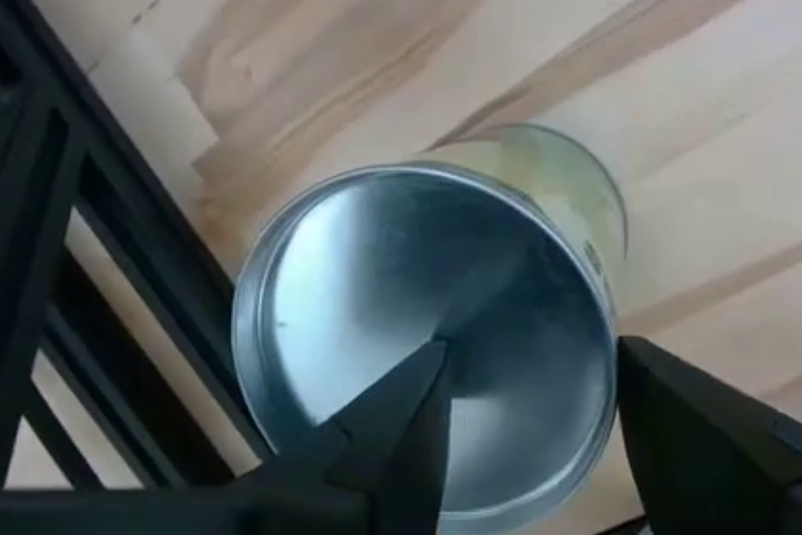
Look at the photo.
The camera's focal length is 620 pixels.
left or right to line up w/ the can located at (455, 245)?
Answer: left
